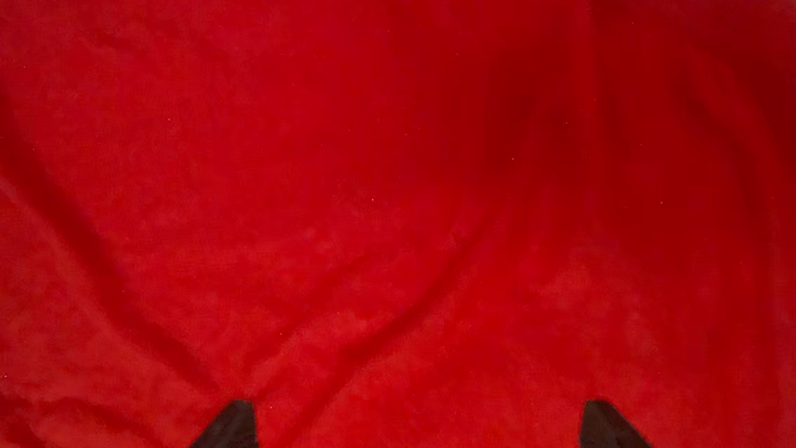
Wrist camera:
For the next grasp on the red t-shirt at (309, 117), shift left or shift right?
Left, no doubt.
